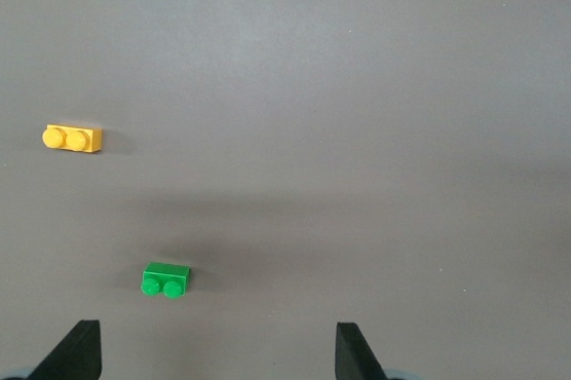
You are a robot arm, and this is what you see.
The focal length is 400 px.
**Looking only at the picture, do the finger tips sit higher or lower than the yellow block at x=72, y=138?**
Lower.

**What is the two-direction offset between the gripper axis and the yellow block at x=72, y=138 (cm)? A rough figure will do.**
22 centimetres to the left / 9 centimetres up.

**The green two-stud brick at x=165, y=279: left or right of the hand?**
Left.

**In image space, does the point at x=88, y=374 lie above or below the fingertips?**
Below.

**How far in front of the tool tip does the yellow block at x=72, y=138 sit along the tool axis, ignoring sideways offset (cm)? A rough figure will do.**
38 centimetres.

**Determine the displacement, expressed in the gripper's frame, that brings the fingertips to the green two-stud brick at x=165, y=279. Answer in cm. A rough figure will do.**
11 centimetres to the left / 12 centimetres down / 41 centimetres forward.

